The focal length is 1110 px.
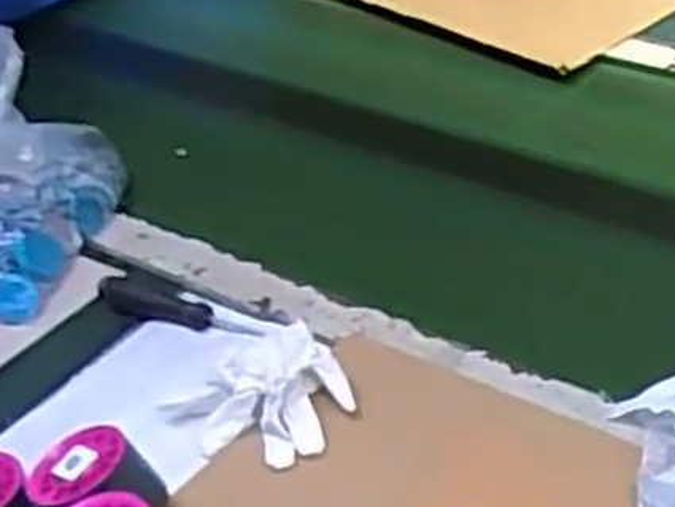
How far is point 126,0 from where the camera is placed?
1393 millimetres

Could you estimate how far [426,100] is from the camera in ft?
3.55

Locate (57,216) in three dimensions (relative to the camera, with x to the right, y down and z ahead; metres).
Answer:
(-0.205, -0.024, 0.960)

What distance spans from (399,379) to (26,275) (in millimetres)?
312

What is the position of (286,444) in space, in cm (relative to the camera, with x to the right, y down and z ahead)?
(-2.9, 11.7, 70.4)

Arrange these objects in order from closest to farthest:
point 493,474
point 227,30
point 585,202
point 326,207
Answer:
point 493,474 → point 585,202 → point 326,207 → point 227,30

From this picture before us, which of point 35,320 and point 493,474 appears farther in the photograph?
point 35,320

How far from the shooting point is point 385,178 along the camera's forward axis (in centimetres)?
98.6

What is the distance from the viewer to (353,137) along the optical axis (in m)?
1.06

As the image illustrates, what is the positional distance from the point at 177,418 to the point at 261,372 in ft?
0.23

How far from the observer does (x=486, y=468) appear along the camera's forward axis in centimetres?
66.3

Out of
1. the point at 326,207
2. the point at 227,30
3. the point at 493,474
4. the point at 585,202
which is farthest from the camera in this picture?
the point at 227,30

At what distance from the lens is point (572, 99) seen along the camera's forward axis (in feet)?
3.38

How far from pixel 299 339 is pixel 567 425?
18.4 centimetres

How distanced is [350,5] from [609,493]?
31.96 inches

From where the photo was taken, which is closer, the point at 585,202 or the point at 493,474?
the point at 493,474

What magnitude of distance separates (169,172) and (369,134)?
0.579 feet

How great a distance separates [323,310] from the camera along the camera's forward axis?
2.690ft

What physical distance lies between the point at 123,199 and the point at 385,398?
354 millimetres

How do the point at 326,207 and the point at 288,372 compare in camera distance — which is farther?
the point at 326,207

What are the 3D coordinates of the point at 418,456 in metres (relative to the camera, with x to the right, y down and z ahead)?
(0.049, 0.124, 0.686)

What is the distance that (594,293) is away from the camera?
2.864 feet

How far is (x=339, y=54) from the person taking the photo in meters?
1.19
